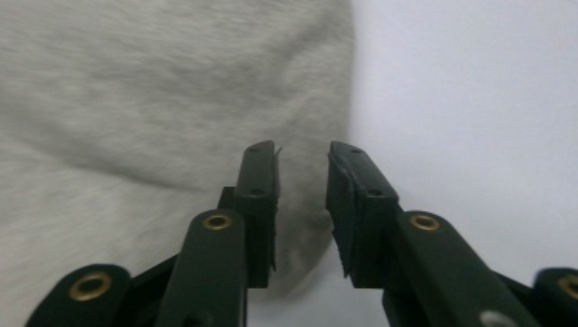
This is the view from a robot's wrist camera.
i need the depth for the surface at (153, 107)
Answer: ~142 mm
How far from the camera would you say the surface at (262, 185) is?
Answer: ~81 mm
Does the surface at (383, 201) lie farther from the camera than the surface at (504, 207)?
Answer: no
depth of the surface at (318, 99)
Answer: ~147 mm
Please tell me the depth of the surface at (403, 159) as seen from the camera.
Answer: ~143 mm
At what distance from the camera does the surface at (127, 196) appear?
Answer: ~116 mm
